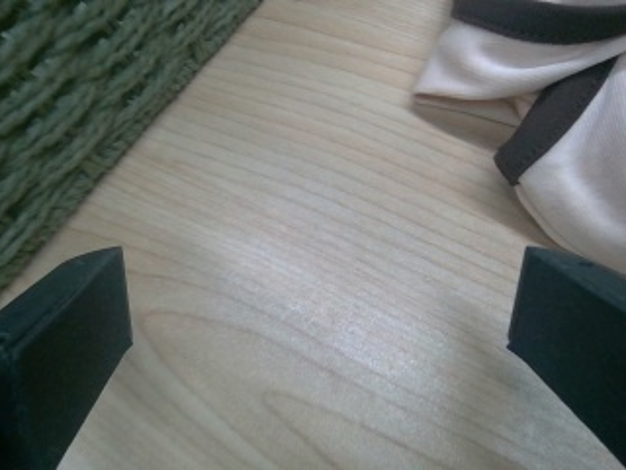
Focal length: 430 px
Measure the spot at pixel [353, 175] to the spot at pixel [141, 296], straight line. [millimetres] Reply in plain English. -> Roughly 72 millimetres in a straight line.
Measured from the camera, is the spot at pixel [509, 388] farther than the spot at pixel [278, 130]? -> No
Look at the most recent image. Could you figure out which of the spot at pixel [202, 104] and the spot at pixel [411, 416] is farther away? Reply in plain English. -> I'd go with the spot at pixel [202, 104].
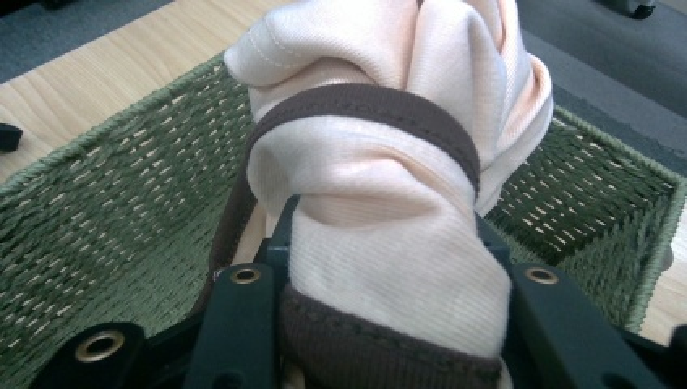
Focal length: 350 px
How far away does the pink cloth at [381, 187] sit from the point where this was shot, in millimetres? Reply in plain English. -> It's roughly 65 millimetres from the lens.
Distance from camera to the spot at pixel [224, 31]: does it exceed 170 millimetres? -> Yes
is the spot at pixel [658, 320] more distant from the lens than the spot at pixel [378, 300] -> Yes
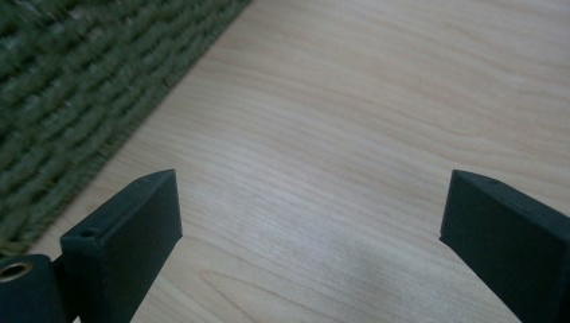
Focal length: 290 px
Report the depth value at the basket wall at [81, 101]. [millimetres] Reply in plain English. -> 130 millimetres or so.
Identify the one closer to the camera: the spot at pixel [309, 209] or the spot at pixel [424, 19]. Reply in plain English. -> I'd say the spot at pixel [309, 209].
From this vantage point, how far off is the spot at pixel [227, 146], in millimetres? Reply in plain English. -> It's roughly 164 millimetres from the lens.
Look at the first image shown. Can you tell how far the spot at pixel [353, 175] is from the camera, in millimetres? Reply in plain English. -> Roughly 133 millimetres from the viewpoint.
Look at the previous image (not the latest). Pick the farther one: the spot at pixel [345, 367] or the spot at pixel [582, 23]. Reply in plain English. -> The spot at pixel [582, 23] is farther.
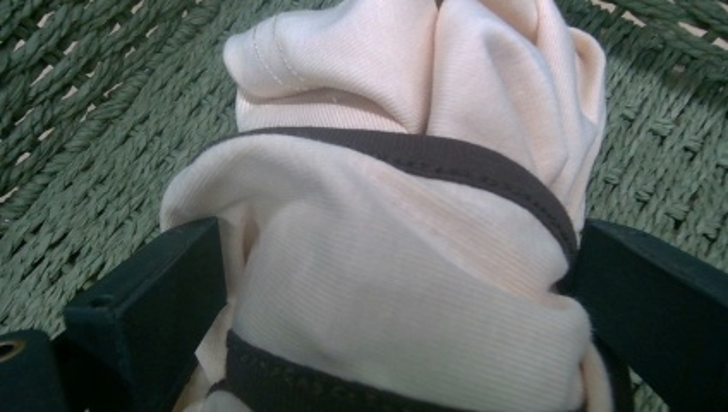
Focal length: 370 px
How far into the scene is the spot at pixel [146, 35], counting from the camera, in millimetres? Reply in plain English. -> The spot at pixel [146, 35] sits about 132 millimetres away.
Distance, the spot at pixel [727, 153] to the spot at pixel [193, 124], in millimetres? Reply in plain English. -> It's about 184 millimetres.
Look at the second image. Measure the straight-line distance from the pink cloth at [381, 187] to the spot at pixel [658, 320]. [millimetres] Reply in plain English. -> I'd say 342 millimetres.
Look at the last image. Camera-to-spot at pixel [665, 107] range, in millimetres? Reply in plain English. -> About 131 millimetres.
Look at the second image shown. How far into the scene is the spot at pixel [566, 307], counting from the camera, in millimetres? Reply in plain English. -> Estimated at 62 millimetres.
